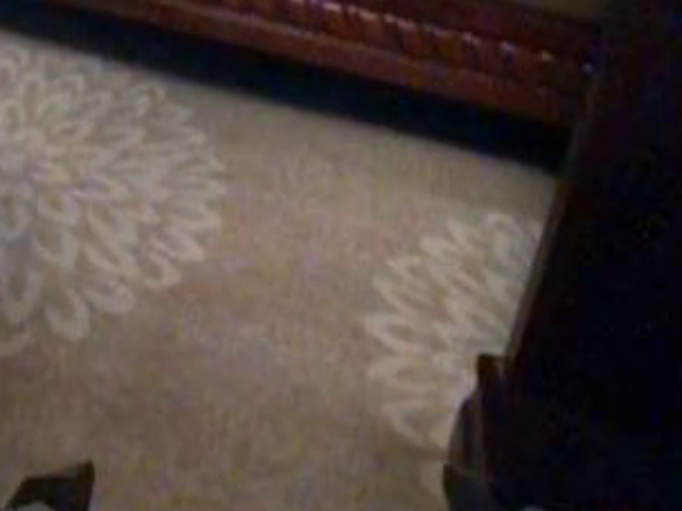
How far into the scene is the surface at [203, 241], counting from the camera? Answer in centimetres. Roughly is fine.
~69 centimetres.
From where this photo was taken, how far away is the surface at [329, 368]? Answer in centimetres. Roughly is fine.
~61 centimetres.
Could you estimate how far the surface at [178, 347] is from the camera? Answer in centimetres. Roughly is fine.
~59 centimetres.
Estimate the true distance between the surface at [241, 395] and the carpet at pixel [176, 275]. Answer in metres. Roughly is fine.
~0.13 metres.
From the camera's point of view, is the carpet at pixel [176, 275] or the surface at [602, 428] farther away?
The carpet at pixel [176, 275].
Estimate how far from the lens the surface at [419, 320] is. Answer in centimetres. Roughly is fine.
~68 centimetres.
